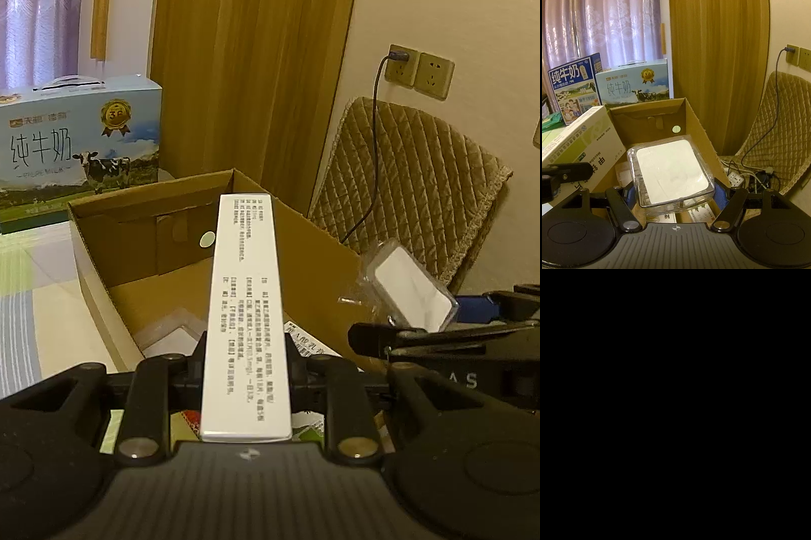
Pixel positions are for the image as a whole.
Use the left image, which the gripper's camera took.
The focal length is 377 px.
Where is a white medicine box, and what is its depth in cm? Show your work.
Pixel: (247, 310)
Edges: (208, 317), (282, 317)
Apparent size = 282 - 208 = 74 px
Real size ≈ 2.3 cm
Depth = focal length · real size / apparent size = 377 · 2.3 / 74 = 11.7 cm
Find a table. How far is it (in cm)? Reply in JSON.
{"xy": [15, 280], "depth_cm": 42.6}
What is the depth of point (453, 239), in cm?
65.4
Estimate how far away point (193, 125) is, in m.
0.740
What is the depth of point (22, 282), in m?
0.424
